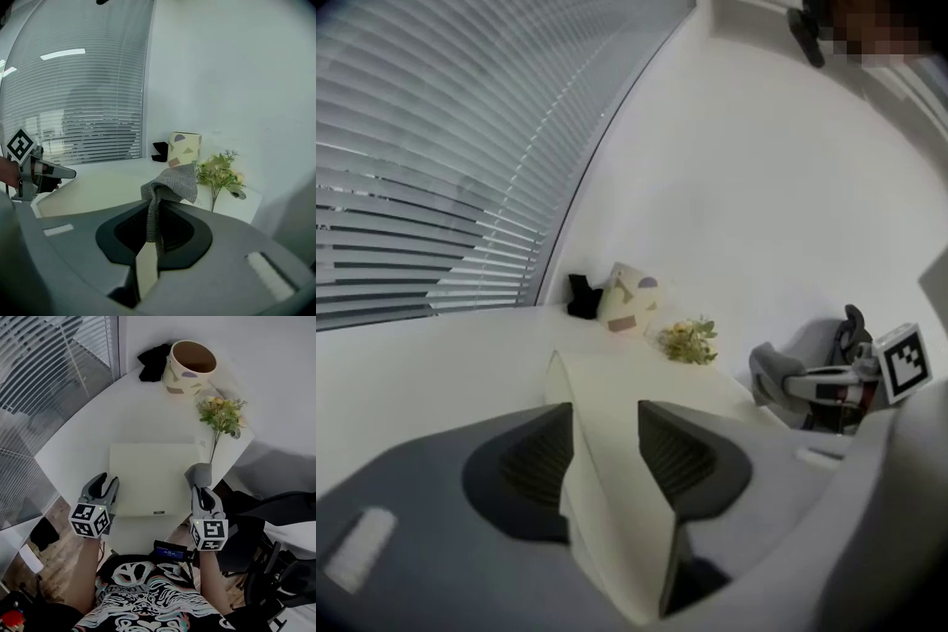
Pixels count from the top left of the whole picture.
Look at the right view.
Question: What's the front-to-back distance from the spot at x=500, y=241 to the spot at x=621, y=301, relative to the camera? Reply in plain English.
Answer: Around 19.9 centimeters, I think.

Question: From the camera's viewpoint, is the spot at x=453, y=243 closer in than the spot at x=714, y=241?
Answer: yes

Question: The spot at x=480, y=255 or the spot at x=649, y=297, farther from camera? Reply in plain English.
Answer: The spot at x=649, y=297, by depth.

